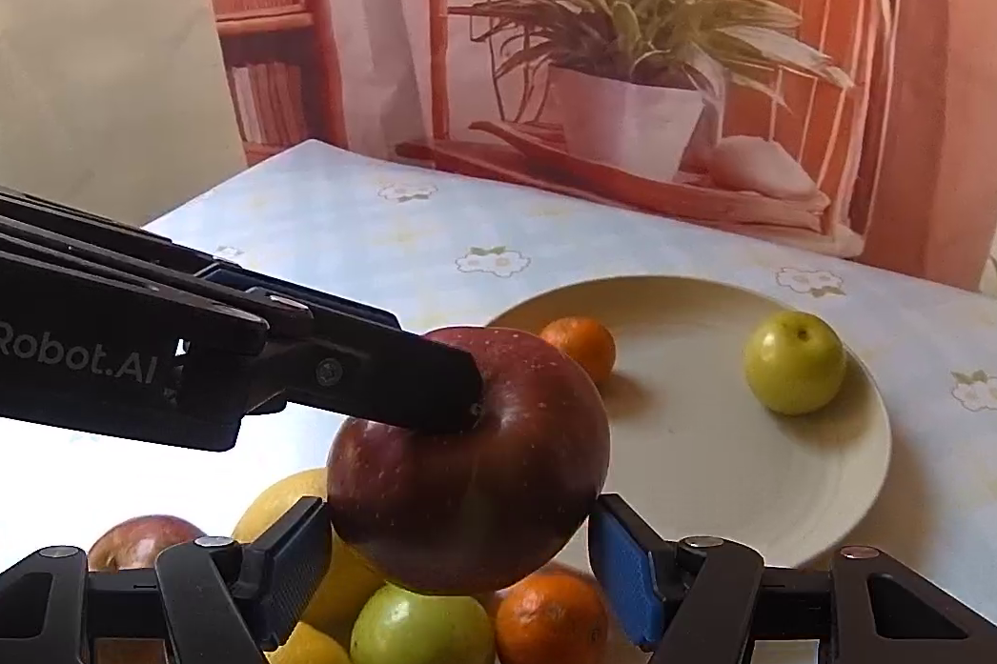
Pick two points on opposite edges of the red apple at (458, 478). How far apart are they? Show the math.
Physical span ≈ 5.6 cm
Endpoints: (377, 567), (569, 360)
Span in the image = √((569 - 377)² + (567 - 360)²) = 282 px
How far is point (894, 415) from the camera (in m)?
0.303
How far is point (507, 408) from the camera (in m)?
0.132
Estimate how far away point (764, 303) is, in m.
0.345
